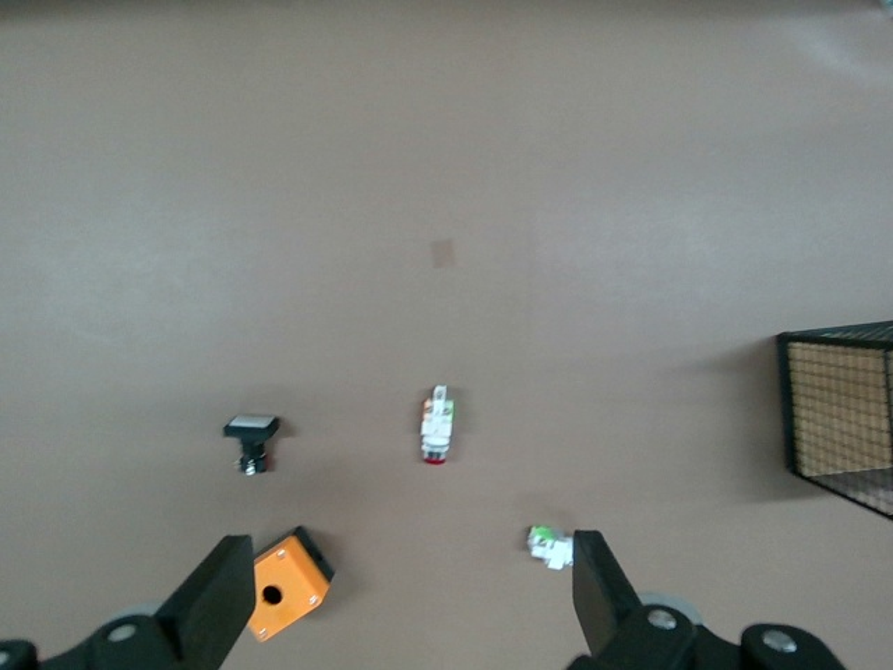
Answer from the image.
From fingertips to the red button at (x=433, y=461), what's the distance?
41.9 centimeters

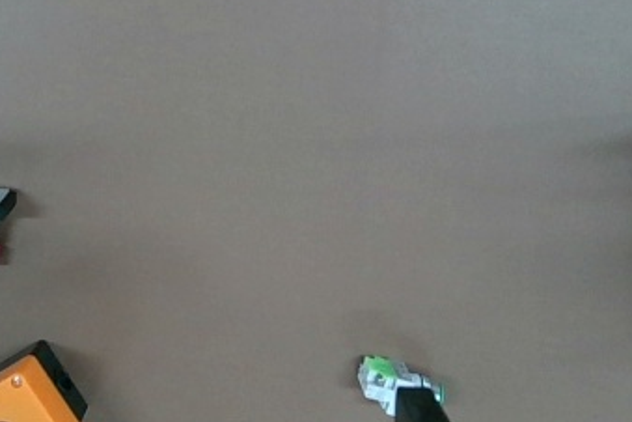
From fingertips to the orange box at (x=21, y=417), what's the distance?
42.1 centimeters

